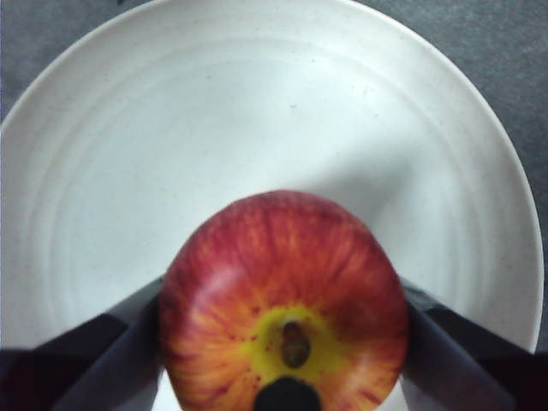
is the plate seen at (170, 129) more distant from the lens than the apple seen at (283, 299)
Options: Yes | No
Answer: Yes
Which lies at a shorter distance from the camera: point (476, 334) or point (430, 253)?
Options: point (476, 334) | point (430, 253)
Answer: point (476, 334)
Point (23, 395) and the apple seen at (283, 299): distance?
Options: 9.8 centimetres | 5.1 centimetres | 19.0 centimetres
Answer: 5.1 centimetres
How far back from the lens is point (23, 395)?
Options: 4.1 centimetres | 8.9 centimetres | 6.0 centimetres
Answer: 6.0 centimetres
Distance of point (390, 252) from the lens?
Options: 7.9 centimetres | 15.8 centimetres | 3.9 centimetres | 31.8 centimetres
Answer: 15.8 centimetres
